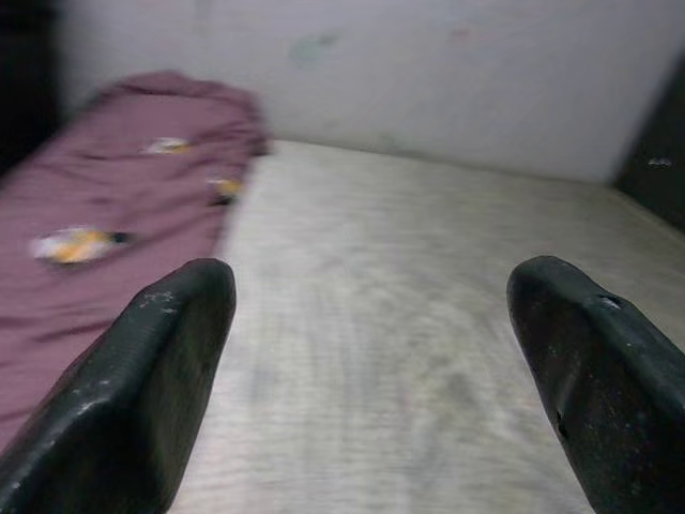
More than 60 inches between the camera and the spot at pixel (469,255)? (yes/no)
No
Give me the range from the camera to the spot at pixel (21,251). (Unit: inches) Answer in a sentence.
The distance between the lens and the spot at pixel (21,251) is 26.6 inches.
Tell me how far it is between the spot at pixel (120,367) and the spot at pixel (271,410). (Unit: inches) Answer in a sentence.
The straight-line distance between the spot at pixel (120,367) and the spot at pixel (271,410) is 19.7 inches.
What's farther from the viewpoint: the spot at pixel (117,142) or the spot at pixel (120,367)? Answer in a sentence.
Of the spot at pixel (117,142) and the spot at pixel (120,367), the one with the larger depth is the spot at pixel (117,142).
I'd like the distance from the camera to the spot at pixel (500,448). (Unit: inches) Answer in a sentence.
The spot at pixel (500,448) appears at a camera distance of 21.1 inches.
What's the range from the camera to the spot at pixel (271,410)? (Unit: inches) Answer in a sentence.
Seen from the camera, the spot at pixel (271,410) lies at a depth of 20.7 inches.
